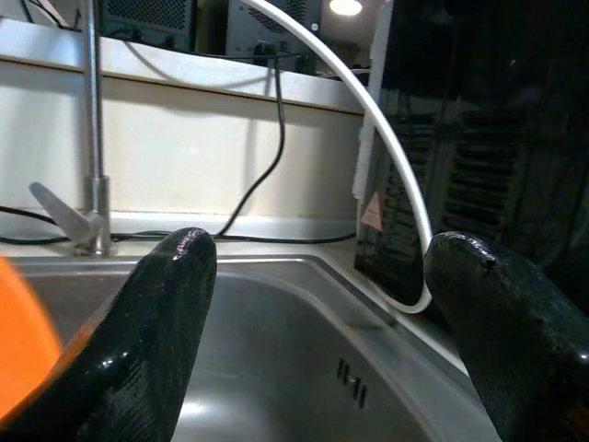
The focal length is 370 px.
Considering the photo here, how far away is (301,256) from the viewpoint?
0.502m

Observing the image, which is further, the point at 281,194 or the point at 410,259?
the point at 281,194

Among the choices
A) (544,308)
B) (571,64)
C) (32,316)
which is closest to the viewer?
(544,308)

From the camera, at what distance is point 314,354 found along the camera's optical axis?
0.368 metres

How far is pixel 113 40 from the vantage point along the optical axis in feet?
1.358

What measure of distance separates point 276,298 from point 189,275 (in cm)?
34.7

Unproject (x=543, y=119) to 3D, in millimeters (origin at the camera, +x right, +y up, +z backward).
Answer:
(174, 67, -255)

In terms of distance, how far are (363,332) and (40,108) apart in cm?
44.0

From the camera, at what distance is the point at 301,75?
1.638ft

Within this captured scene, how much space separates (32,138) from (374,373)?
1.494 ft

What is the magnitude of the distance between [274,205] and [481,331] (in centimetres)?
49.3

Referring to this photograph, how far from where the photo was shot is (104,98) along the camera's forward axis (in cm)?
44.9

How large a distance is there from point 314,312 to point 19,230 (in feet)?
1.197

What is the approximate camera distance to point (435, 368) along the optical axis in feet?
0.932

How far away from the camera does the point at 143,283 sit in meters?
0.068

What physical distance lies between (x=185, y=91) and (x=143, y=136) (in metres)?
0.080

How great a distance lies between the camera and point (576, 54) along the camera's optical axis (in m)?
0.237

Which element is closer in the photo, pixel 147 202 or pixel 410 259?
pixel 410 259

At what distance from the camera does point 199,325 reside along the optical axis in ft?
0.281

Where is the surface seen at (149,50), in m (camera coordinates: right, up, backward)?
(-0.167, 0.192, -0.429)

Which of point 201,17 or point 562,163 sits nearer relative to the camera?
point 562,163

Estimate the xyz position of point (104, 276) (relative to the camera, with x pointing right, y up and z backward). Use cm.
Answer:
(-20.4, -6.7, -39.7)

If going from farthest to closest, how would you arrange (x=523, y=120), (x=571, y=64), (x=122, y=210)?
(x=122, y=210), (x=523, y=120), (x=571, y=64)
